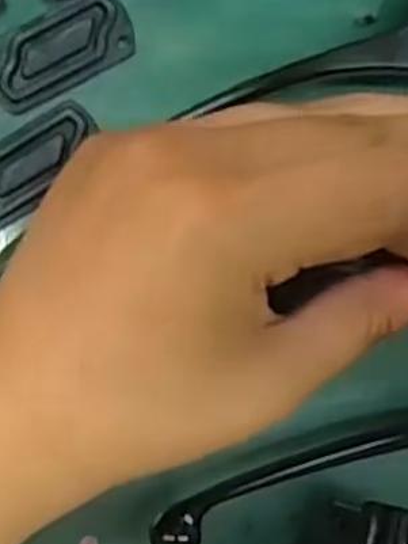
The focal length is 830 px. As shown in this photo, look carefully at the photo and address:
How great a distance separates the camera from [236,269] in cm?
16.6

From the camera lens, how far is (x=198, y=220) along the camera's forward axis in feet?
0.537

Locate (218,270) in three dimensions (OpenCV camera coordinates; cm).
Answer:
(0.3, 0.0, 16.5)

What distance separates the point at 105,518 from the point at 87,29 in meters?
0.160

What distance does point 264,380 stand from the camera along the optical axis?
190 millimetres

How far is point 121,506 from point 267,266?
0.460 ft

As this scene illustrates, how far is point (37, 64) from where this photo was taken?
25.9 centimetres

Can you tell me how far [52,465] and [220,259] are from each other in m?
0.063

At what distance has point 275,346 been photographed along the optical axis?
0.188 metres

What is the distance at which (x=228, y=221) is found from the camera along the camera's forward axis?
164 mm

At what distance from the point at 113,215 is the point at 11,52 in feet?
0.353

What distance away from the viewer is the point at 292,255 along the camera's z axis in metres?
0.169

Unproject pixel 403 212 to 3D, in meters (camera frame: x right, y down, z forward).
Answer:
(0.039, -0.012, 0.171)

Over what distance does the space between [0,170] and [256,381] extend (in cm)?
11.7

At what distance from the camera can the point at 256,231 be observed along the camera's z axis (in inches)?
6.52

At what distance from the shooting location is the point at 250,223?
0.542 feet

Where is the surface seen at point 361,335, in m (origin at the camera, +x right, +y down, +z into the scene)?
(0.037, 0.015, 0.202)
